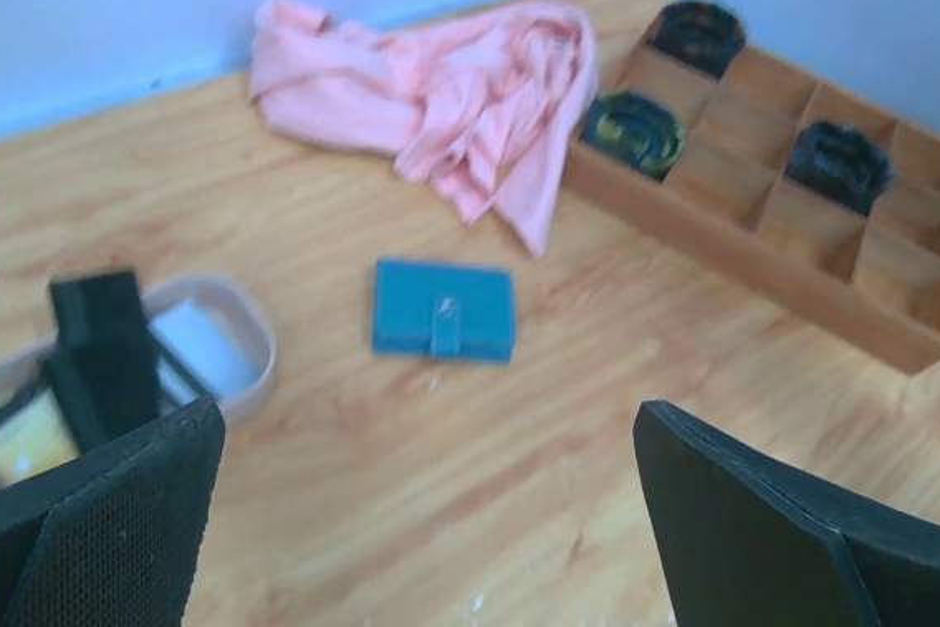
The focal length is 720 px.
1. Would the oval tray near (254, 351) remain out of reach after the fingertips travel 20 in straight toward it? Yes or no?
no
2. As the picture shows it, must the credit cards near (30, 439) be moved right or left so that it lines up with the unmoving gripper?
right
3. In the photo, compared with the credit cards near (30, 439), is the card holder near (444, 310) down or up?
up
4. The card holder near (444, 310) is the target. Which way does the credit cards near (30, 439) have to move in the image to reach it, right or left?
right
